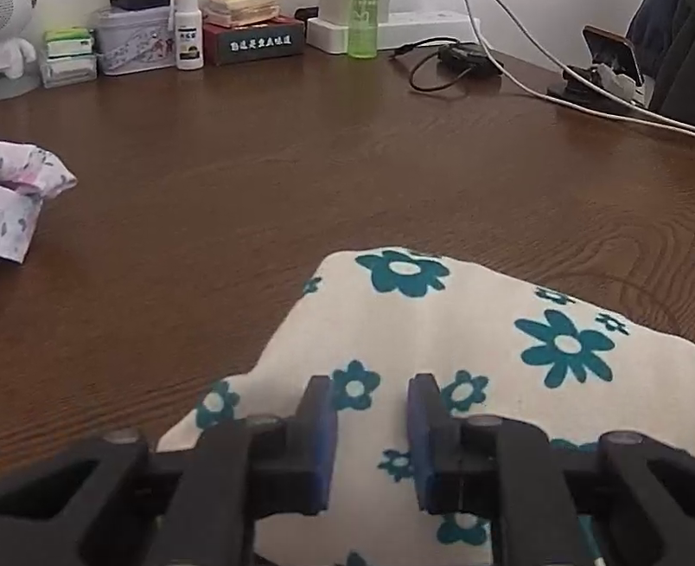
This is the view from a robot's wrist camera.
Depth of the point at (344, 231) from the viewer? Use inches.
13.9 inches from the camera.
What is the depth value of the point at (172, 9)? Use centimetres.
About 59.1 centimetres from the camera.
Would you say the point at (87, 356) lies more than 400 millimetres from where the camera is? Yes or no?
No
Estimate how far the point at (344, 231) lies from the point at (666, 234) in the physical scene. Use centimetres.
Roughly 20.1 centimetres.
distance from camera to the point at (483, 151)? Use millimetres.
Estimated at 463 millimetres.
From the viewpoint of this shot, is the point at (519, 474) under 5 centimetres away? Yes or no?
No
